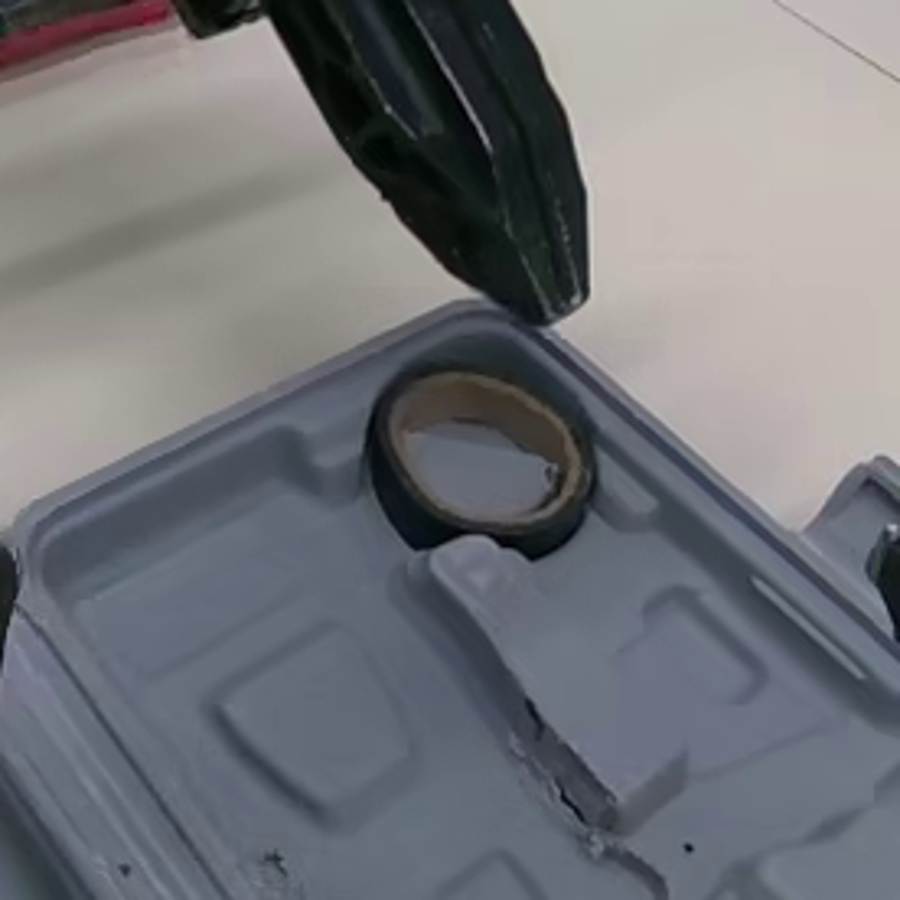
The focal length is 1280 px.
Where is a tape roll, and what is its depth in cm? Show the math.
Pixel: (471, 451)
Edges: (371, 453), (595, 467)
Apparent size = √((595 - 371)² + (467 - 453)²) = 224 px
Physical size ≈ 4.3 cm
Distance = focal length × physical size / apparent size = 1280 × 4.3 / 224 = 24.6 cm
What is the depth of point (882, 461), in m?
0.221
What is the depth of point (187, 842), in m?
0.184
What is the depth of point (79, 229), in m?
0.289
